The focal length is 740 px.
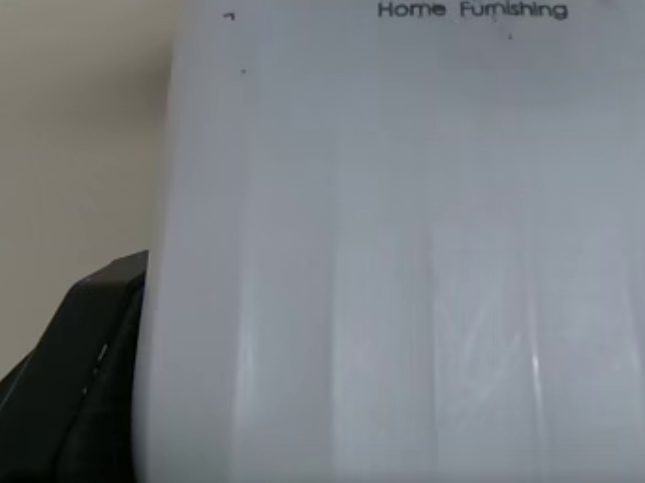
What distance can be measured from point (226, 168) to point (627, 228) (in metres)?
0.036

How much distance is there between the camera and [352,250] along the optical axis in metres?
0.063

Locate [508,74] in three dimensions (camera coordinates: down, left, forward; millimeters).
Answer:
(-16, -17, 67)

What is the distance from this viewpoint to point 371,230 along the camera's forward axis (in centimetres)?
6.3

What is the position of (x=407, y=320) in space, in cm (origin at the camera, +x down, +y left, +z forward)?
(0.6, -0.7, 6.0)

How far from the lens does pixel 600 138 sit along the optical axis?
0.065 metres

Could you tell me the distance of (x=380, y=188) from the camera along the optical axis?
6.4 cm

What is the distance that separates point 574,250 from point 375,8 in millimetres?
30

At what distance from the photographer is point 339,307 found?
61mm

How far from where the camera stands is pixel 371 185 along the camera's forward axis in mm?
64

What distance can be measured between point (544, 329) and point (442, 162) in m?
0.017

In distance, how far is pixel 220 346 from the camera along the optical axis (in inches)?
2.42

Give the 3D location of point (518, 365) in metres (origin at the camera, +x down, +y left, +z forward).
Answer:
(0.010, -0.016, 0.059)

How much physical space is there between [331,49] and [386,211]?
0.018 metres

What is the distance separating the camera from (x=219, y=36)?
0.241ft

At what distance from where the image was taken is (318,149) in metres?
0.066

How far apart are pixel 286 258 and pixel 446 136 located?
18 mm

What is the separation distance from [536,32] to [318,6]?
2.1cm
